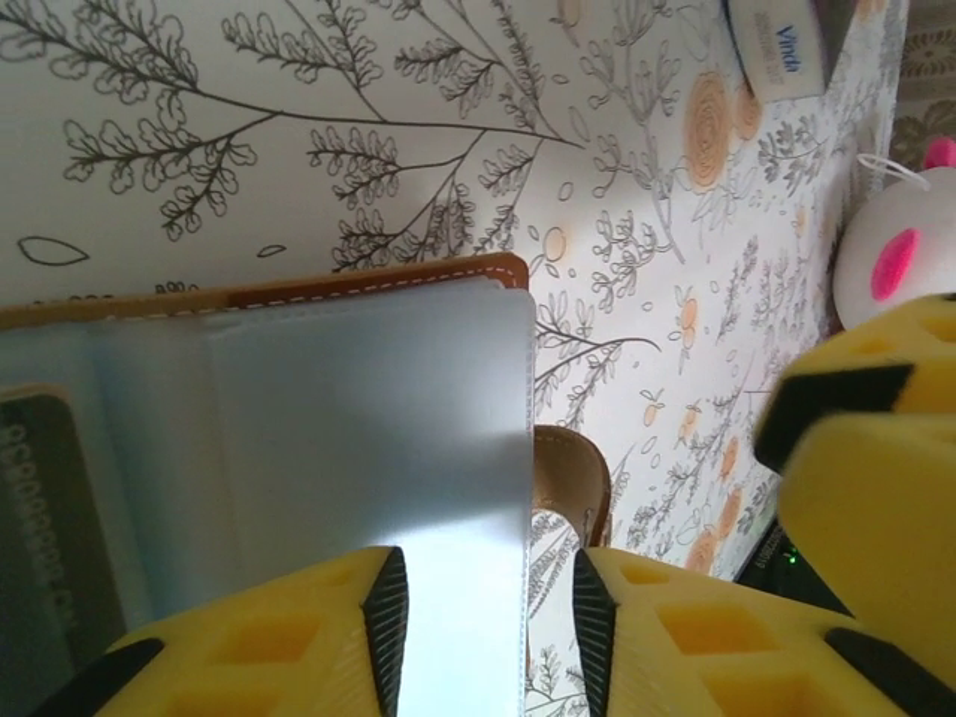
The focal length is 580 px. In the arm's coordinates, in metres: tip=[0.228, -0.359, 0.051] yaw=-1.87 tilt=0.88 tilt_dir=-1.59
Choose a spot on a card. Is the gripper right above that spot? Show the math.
Card: at (45, 523)
Spot straight below the gripper: (426, 538)
Offset right in the picture ≈ -0.051 m
Offset up in the picture ≈ 0.022 m
Picture right, in the arm's axes = (cos(yaw), sin(yaw)) = (cos(-1.87), sin(-1.87)) = (-0.295, -0.956)
Picture up, in the arm's axes = (-sin(yaw), cos(yaw)) = (0.956, -0.295)
Move = offset right * picture right + offset up * picture up = -0.051 * (-0.295, -0.956) + 0.022 * (0.956, -0.295) = (0.036, 0.042) m
New position = tip + move = (0.228, -0.359) + (0.036, 0.042) = (0.264, -0.317) m
Distance to move = sqrt(0.036^2 + 0.042^2) = 0.055 m
Lined up (within 0.02 m)? 0.055 >= 0.02, so no
